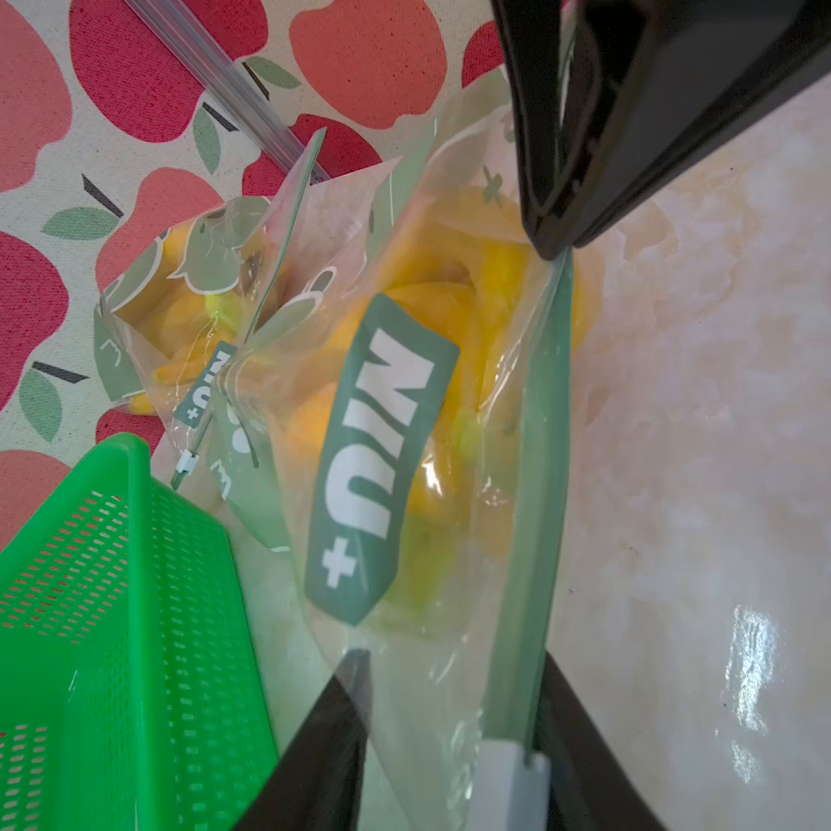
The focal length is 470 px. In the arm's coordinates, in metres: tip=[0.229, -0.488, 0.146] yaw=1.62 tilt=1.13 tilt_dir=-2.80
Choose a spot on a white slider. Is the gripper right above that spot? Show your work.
White slider: at (512, 784)
Where the gripper would land: (621, 699)
Offset right in the image ≈ 0.023 m (as if seen from straight overhead; perspective puts the point's pixel left of the landing spot)
Offset up in the image ≈ -0.015 m
Image right, in the arm's axes = (cos(yaw), sin(yaw)) = (cos(1.62), sin(1.62)) = (-0.049, 0.999)
Image up, in the arm's axes = (-sin(yaw), cos(yaw)) = (-0.999, -0.049)
Move = offset right * image right + offset up * image up = 0.023 * (-0.049, 0.999) + (-0.015) * (-0.999, -0.049) = (0.014, 0.024) m
New position = tip + move = (0.229, -0.488) + (0.014, 0.024) = (0.243, -0.464) m
Distance to move = sqrt(0.014^2 + 0.024^2) = 0.028 m
Lined up (within 0.02 m)? 0.028 >= 0.02, so no
